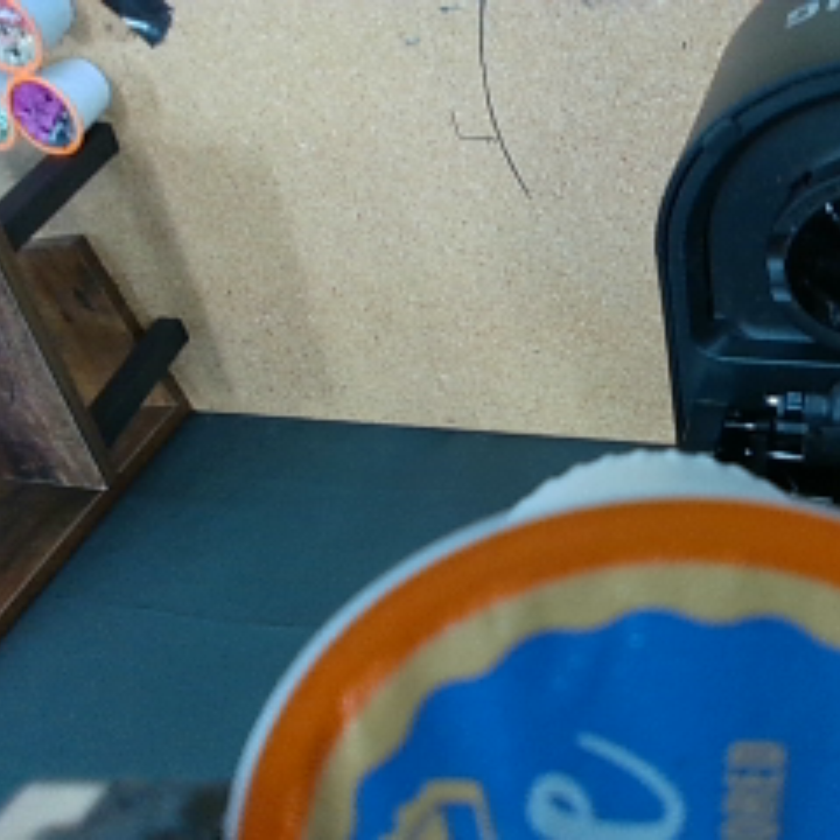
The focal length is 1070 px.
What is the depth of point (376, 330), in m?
0.745
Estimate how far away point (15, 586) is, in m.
0.718
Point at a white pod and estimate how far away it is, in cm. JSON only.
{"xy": [57, 103], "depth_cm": 63.7}
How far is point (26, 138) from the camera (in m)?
0.665
